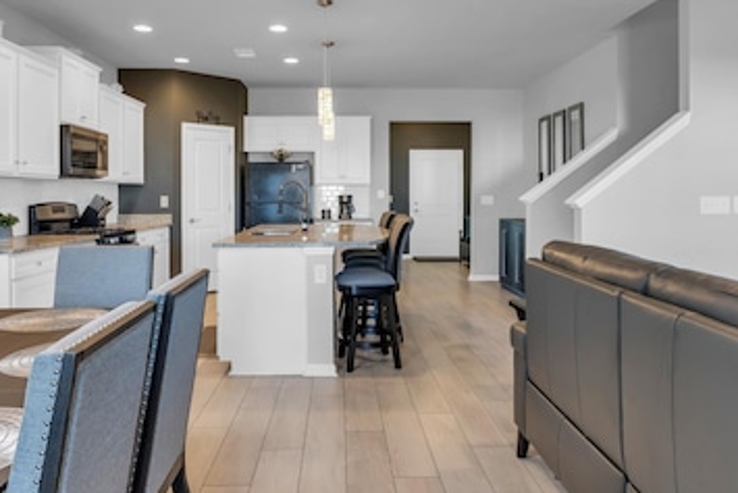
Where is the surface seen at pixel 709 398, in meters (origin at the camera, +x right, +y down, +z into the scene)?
(0.74, 0.32, 1.28)

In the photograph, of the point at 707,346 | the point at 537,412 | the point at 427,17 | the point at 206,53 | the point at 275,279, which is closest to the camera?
the point at 707,346

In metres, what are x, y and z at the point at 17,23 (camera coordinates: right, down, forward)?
(-2.78, -1.76, 4.08)

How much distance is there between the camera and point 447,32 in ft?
15.8

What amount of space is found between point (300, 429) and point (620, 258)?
5.69 feet

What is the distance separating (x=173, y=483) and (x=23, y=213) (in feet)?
11.4

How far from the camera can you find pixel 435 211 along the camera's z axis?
9.06 m

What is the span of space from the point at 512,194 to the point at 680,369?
6505 millimetres

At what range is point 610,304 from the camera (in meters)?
1.75

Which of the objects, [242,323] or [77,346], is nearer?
[77,346]

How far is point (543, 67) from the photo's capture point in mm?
6272

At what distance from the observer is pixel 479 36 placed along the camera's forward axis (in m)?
4.97

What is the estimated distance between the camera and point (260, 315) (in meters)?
3.62

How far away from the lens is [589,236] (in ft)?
13.6

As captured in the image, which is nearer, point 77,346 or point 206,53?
point 77,346

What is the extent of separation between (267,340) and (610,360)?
2356mm

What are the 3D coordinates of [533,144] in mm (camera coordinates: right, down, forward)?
(2134, -1362, 7266)

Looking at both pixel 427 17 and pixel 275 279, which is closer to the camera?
pixel 275 279

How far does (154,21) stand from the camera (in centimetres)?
432

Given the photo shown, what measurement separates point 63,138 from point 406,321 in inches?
131

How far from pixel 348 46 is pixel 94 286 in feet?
12.2

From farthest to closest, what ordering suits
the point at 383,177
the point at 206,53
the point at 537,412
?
the point at 383,177 > the point at 206,53 > the point at 537,412

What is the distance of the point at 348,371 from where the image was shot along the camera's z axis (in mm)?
3730
